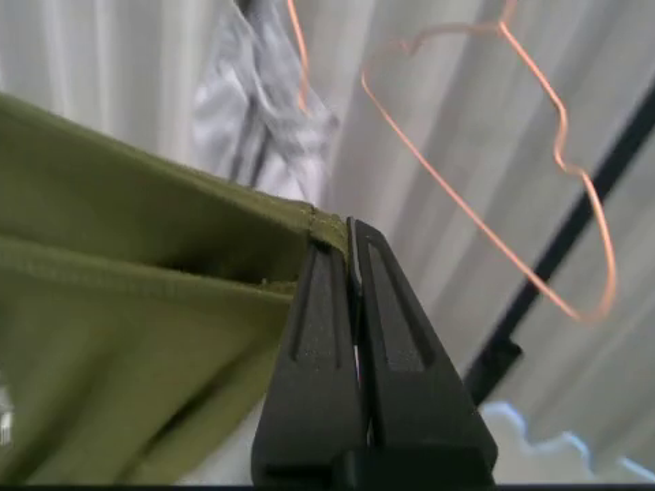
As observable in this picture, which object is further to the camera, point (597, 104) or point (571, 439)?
point (571, 439)

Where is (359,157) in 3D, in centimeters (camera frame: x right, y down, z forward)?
(7.2, -20.7, 104.2)

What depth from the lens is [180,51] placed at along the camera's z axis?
1056 millimetres

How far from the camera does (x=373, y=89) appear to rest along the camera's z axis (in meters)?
0.960

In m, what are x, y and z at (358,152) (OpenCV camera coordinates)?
(0.068, -0.219, 1.037)

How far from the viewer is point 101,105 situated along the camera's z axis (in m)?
1.152

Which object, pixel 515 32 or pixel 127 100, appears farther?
pixel 127 100

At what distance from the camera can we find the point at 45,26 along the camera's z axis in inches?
43.13

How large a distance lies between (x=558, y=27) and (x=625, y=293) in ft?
1.974

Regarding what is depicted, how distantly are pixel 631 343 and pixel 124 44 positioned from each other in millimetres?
1431

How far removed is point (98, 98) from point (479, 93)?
95.5cm

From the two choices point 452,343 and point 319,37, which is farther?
point 452,343

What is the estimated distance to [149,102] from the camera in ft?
3.789

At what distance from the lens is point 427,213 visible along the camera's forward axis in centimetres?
106.3

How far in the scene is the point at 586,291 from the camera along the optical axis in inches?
41.33

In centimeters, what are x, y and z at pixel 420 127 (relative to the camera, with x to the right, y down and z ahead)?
(19.9, -25.6, 96.6)

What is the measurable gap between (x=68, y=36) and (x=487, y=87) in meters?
1.026

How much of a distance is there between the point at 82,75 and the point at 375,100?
790 millimetres

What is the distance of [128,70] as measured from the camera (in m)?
1.101

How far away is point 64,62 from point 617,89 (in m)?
1.290

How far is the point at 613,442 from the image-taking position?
125.8cm
